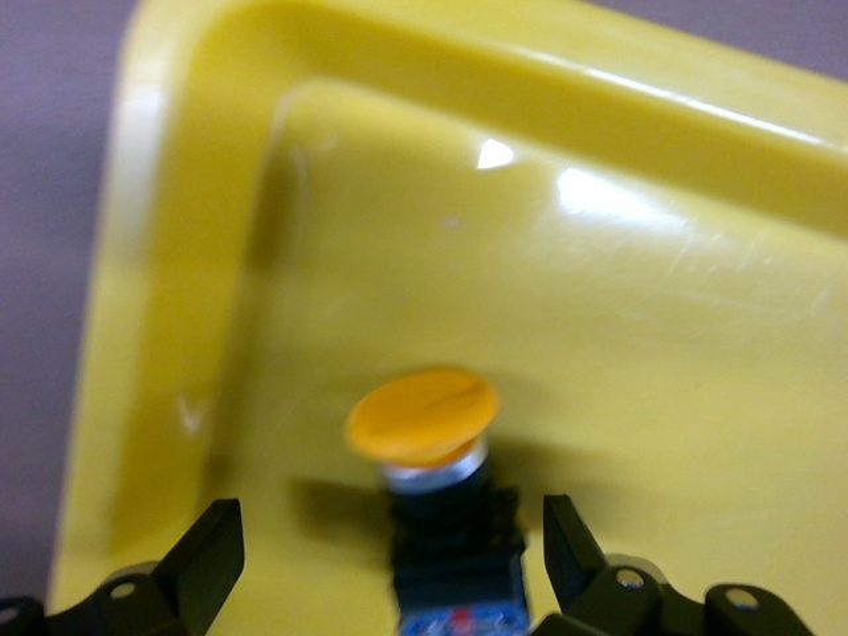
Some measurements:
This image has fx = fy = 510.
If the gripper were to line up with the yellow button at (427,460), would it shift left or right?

Right

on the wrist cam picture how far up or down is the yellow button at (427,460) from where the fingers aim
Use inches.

Up 1.2 in

